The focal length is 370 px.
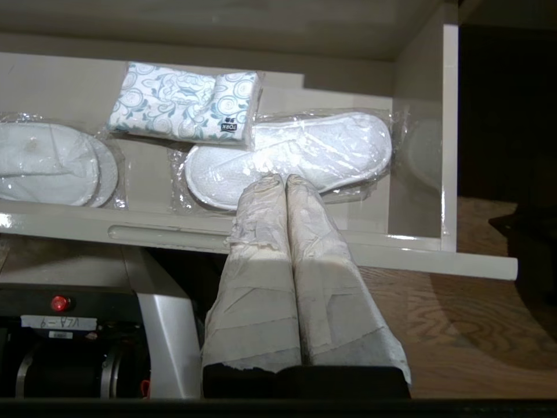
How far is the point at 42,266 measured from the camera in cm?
61.6

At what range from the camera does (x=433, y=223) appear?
0.39m

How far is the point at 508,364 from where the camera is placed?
88.8 cm

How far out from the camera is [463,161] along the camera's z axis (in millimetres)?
962

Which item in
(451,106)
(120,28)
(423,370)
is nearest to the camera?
(451,106)

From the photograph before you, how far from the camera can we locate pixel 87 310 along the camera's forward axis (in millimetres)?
611

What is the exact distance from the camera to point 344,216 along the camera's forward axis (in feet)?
1.70

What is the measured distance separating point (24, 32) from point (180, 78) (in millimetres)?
259

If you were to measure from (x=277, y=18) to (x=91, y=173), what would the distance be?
31.1cm

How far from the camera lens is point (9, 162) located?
17.65 inches

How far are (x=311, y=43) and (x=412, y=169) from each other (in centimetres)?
23.2

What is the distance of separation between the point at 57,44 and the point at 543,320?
114.5cm

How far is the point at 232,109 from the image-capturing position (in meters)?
0.47

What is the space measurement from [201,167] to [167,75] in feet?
0.45

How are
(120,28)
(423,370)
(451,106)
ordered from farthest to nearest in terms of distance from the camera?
1. (423,370)
2. (120,28)
3. (451,106)

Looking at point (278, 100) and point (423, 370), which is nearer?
point (278, 100)

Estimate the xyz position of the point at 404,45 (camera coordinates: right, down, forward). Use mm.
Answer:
(170, -221, 517)

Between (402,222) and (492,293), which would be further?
(492,293)

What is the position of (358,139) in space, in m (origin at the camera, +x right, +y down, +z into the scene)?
(0.102, -0.090, 0.491)

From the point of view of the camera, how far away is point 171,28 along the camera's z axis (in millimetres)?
515

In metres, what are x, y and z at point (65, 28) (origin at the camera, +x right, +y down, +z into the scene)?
(-0.312, -0.264, 0.521)

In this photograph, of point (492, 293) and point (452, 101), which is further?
point (492, 293)

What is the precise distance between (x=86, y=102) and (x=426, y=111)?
0.45m
